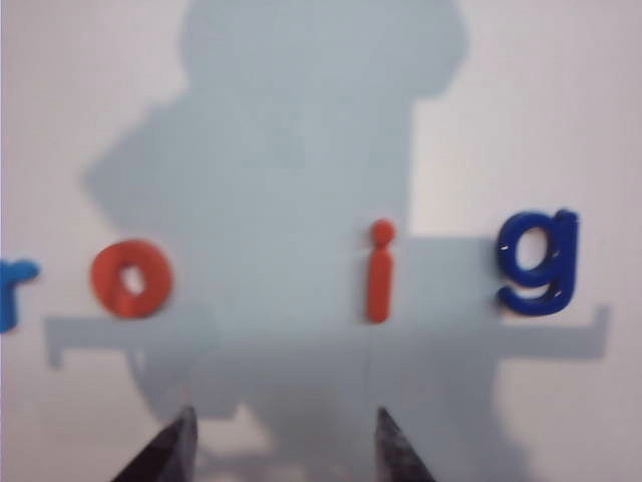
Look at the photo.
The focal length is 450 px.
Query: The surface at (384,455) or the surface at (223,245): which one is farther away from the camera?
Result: the surface at (223,245)
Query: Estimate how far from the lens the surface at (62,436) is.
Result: about 16.2 cm
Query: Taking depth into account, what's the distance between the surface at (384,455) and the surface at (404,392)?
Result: about 7.4 cm
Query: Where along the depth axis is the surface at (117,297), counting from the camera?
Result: about 14.9 cm
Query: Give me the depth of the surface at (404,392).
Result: about 15.5 cm
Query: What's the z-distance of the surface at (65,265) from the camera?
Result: about 15.2 cm
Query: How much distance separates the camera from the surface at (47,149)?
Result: about 14.6 cm
